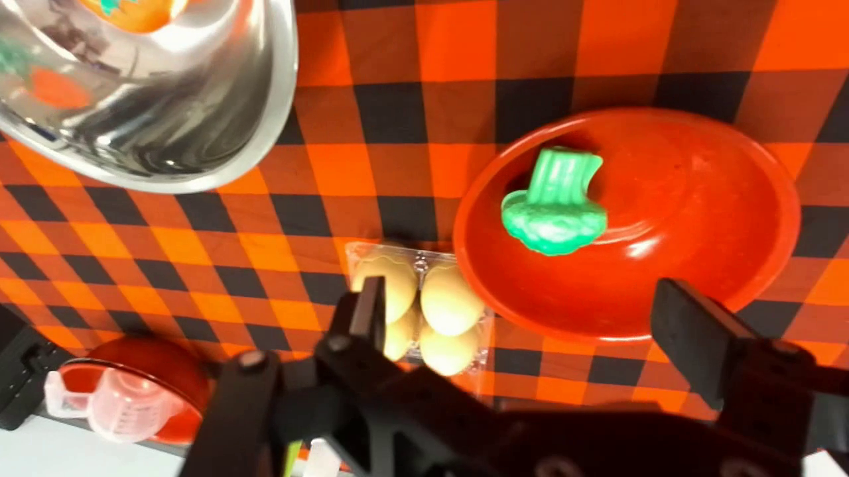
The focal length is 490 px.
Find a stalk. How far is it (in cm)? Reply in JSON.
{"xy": [563, 175], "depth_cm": 25.9}
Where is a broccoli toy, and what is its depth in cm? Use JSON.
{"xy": [553, 203], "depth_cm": 26.1}
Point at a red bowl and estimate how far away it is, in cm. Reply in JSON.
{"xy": [703, 265], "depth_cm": 27.5}
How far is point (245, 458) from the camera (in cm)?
8.2
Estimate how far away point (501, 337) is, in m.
0.41
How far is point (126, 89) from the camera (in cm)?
25.4
